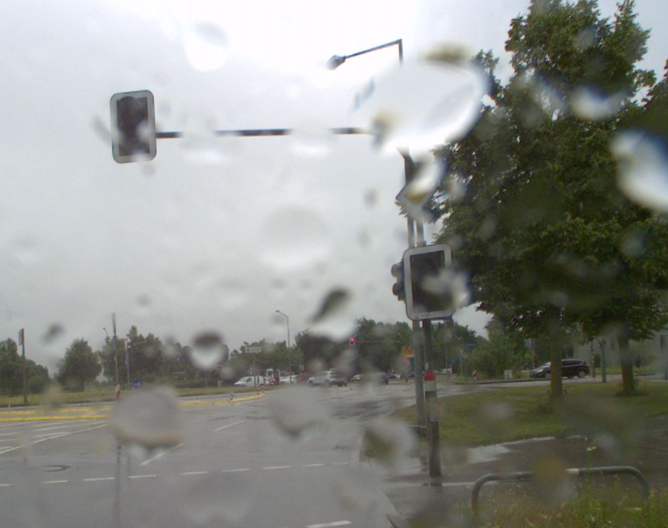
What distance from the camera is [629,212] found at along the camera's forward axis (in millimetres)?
17301

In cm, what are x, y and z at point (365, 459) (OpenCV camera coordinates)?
(51, 342, 1055)

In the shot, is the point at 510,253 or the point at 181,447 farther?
the point at 510,253

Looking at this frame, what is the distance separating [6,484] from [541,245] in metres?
13.2

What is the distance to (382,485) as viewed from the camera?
8.13 metres

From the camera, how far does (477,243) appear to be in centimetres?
1694

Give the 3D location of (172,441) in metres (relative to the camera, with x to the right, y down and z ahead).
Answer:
(-3.66, 3.93, 12.76)

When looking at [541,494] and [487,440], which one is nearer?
[541,494]

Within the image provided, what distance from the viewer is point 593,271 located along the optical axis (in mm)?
16061

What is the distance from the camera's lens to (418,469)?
8.86 metres

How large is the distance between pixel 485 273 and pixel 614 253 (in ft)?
9.64

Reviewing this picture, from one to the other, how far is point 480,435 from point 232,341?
34.1m

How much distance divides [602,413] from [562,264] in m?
4.15

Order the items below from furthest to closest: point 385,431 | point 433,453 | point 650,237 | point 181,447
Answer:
1. point 650,237
2. point 385,431
3. point 181,447
4. point 433,453

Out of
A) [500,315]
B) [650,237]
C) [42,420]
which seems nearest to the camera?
[650,237]

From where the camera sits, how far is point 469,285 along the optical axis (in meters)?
19.5

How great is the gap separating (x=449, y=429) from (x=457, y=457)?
4.11 metres

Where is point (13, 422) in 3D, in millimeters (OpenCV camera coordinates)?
(-11100, 5265, 18563)

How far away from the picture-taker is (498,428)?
1473cm

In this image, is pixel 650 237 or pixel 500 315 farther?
pixel 500 315

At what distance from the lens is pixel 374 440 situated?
40.2 ft

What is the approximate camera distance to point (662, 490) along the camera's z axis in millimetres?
6032

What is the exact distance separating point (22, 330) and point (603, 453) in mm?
28035
